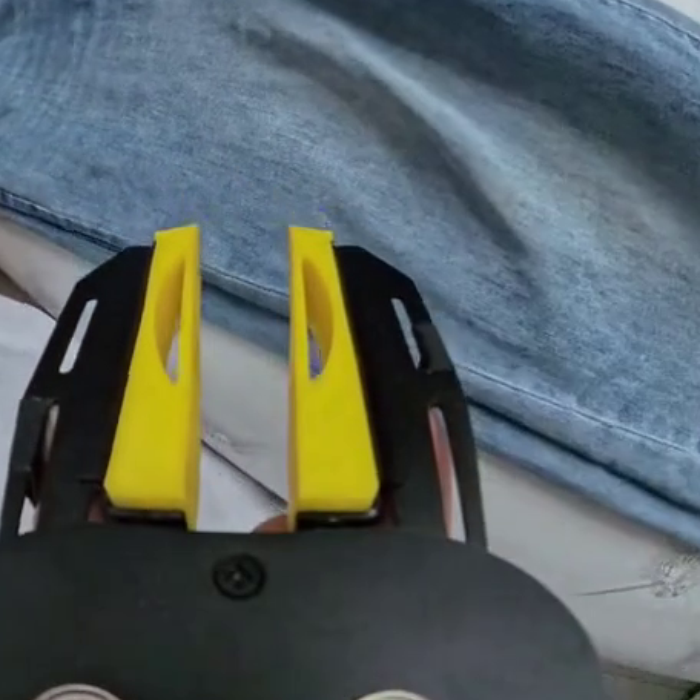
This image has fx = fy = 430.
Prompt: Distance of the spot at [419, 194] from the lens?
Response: It's roughly 23.0cm from the lens.

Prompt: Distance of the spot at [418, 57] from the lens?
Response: It's roughly 21.0cm from the lens.

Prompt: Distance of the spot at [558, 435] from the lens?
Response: It's roughly 23.8cm from the lens.

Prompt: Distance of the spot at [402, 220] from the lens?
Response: It's roughly 23.5cm from the lens.

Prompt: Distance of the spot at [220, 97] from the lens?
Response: It's roughly 24.3cm from the lens.

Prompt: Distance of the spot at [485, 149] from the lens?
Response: It's roughly 21.7cm from the lens.

